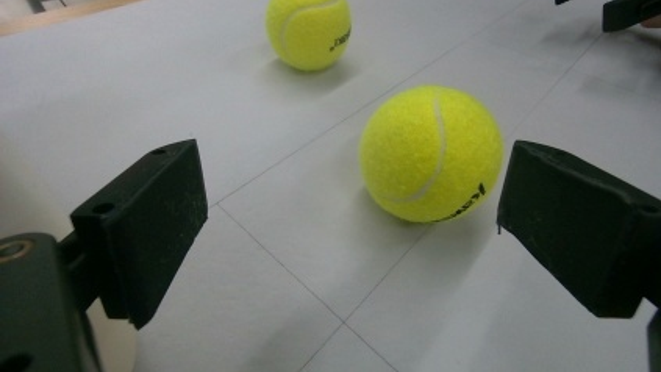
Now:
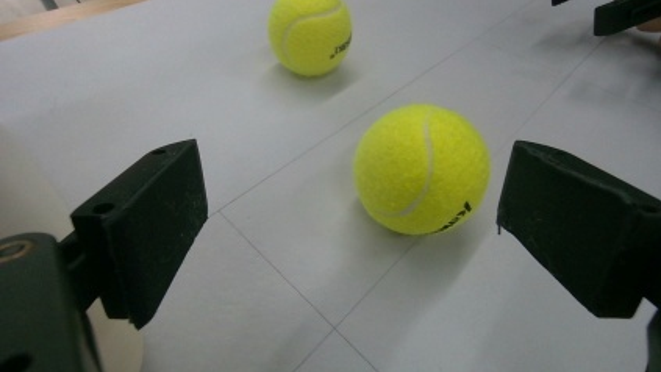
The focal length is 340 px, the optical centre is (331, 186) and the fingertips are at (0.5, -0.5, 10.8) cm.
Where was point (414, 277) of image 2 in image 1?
[426, 267]
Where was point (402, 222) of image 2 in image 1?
[413, 208]
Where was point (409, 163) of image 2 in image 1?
[420, 142]
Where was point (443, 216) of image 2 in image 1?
[456, 199]
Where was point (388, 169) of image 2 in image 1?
[398, 150]
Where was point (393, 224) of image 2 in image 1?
[402, 210]
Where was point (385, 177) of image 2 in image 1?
[394, 158]
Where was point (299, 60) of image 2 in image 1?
[298, 53]
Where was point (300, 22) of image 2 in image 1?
[299, 13]
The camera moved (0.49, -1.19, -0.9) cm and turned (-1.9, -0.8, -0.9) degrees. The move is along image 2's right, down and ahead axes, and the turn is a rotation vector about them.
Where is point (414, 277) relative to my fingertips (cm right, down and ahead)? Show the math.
Match in image 1: (426, 267)
Lens distortion: small
Corrected for the turn = (426, 267) rotated by (1.9, 0.8, 0.9) degrees = (429, 257)
Shift in y = 257 − 277 = -20 px
Pixels from centre = 257 − 186 = 71 px
Depth = (focal length × move down − pixels from centre × move ahead) ÷ shift = (340 × (-1.19) − 71 × (-0.9)) ÷ (-20) = (-404.6 − (-63.9)) ÷ (-20) = -340.7 ÷ (-20) = 17.0 cm
Right of the camera = (x − centre x) × depth ÷ focal length = (414 − 331) × 17.0 ÷ 340 = 4.2 cm
Down from the camera = (y − centre y) × depth ÷ focal length = (277 − 186) × 17.0 ÷ 340 = 4.5 cm
Offset = (right, down, depth) − fingertips = (4.2, 4.5, 17.0) − (0.5, -0.5, 10.8) = (3.7, 5.0, 6.2) cm
Between the fingers? no
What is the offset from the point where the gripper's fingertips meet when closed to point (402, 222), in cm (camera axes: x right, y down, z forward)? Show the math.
Match in image 1: (413, 208)
Lens distortion: small
Corrected for the turn = (413, 208) rotated by (1.9, 0.8, 0.9) degrees = (418, 198)
Shift in y = 198 − 222 = -24 px
Pixels from centre = 198 − 186 = 12 px
Depth = (focal length × move down − pixels from centre × move ahead) ÷ shift = (340 × (-1.19) − 12 × (-0.9)) ÷ (-24) = (-404.6 − (-10.8)) ÷ (-24) = -393.8 ÷ (-24) = 16.4 cm
Right of the camera = (x − centre x) × depth ÷ focal length = (402 − 331) × 16.4 ÷ 340 = 3.4 cm
Down from the camera = (y − centre y) × depth ÷ focal length = (222 − 186) × 16.4 ÷ 340 = 1.7 cm
Offset = (right, down, depth) − fingertips = (3.4, 1.7, 16.4) − (0.5, -0.5, 10.8) = (2.9, 2.2, 5.6) cm
Between the fingers? no
